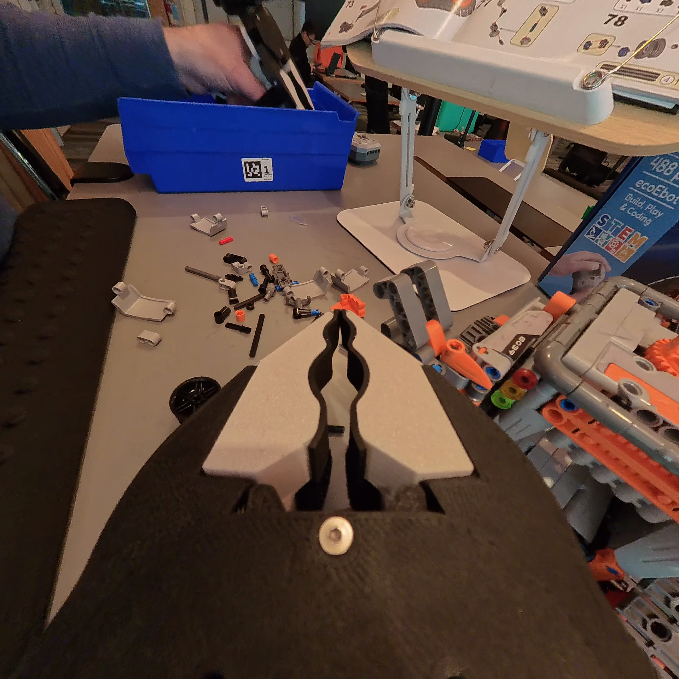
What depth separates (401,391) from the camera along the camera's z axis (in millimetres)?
85

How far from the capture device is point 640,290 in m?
0.138

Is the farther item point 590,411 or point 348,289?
point 348,289

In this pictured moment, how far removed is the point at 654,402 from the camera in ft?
0.306

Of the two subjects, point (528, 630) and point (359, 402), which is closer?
point (528, 630)

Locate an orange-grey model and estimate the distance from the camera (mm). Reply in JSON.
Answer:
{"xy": [587, 404], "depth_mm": 94}

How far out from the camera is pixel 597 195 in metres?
2.034

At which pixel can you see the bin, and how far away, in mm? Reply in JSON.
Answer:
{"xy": [235, 161], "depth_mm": 381}

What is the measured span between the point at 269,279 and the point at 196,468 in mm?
244

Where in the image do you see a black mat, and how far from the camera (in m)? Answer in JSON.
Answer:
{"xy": [55, 312], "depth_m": 0.209}

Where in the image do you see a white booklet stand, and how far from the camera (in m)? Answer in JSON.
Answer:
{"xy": [433, 238], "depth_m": 0.367}

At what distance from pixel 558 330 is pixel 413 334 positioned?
0.188 ft

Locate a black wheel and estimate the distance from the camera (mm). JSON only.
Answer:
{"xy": [195, 396], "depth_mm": 184}

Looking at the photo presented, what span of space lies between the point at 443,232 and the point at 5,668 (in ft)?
1.537

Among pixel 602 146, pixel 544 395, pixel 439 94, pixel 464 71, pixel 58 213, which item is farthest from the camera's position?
pixel 58 213

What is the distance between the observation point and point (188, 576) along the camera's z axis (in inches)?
1.75

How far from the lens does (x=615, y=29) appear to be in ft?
0.599

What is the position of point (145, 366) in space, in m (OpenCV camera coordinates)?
(-0.144, 0.020, 0.212)

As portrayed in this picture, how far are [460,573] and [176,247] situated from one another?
0.359m

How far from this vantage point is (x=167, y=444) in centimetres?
6.9

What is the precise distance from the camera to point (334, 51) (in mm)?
4428

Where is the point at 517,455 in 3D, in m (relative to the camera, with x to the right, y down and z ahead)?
(0.042, 0.028, 0.068)
